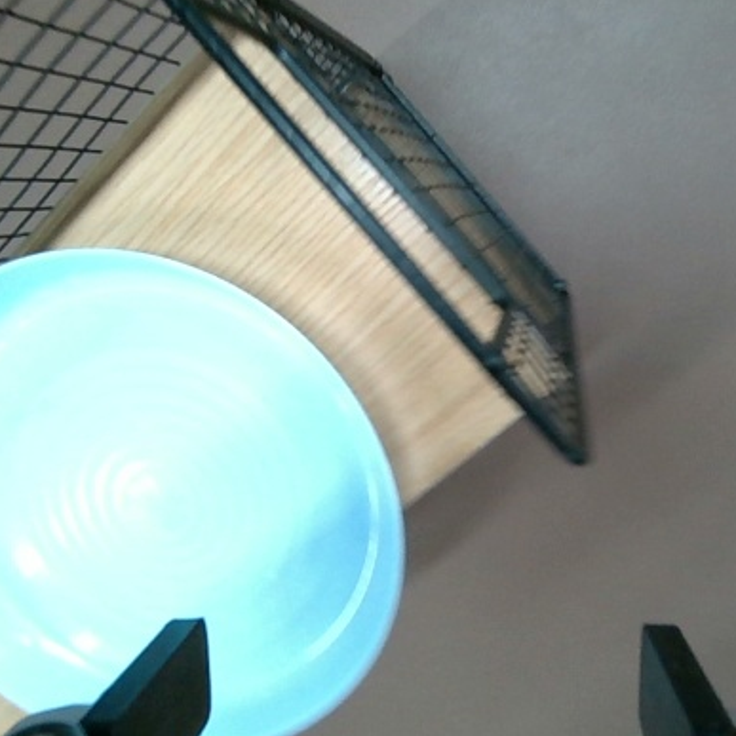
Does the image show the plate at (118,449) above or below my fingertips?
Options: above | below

above

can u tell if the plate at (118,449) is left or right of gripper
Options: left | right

left

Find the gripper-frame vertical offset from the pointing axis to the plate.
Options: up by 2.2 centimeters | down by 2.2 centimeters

up by 2.2 centimeters

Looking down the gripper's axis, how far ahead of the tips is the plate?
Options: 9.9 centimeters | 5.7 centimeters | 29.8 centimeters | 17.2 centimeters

9.9 centimeters

